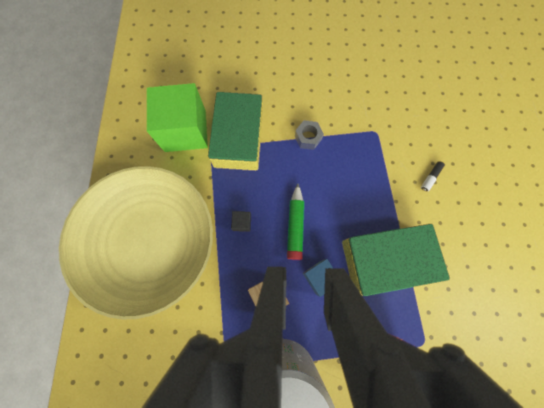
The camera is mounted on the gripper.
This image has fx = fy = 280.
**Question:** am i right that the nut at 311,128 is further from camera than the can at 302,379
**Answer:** yes

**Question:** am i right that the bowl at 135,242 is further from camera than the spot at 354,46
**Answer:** no

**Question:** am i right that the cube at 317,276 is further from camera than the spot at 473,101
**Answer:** no

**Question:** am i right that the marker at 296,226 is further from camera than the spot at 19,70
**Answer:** no

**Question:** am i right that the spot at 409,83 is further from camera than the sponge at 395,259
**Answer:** yes

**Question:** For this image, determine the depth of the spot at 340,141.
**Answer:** 375 mm

